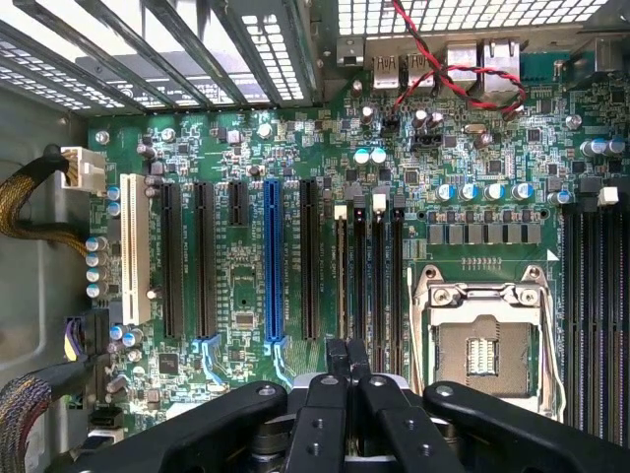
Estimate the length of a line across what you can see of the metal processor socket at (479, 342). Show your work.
Actual size ≈ 7.5 cm
Opposite edges: (413, 342), (553, 342)
Size in the image = 553 - 413 = 140 px
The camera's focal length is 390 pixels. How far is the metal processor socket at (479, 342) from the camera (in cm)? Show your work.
Distance = focal length * actual size / size in the image = 390 * 7.5 / 140 = 20.9 cm
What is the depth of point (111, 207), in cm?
22.6
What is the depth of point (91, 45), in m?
0.15
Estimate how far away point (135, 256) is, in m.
0.22
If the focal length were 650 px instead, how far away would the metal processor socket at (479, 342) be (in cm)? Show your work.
Distance = focal length * actual size / size in the image = 650 * 7.5 / 140 = 34.8 cm
